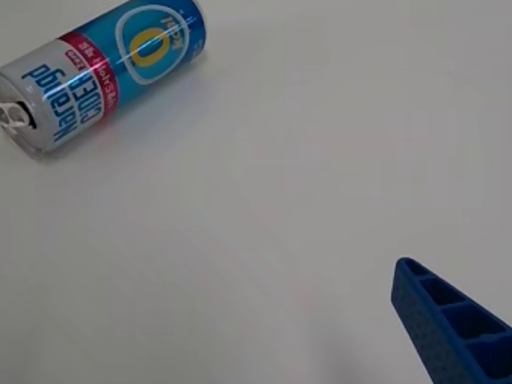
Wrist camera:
Q1. How far should the jaws open to grab the light blue can?
A1. Around 2.0 inches.

Q2. What size is the light blue can along its longest edge?
A2. Around 5.4 inches.

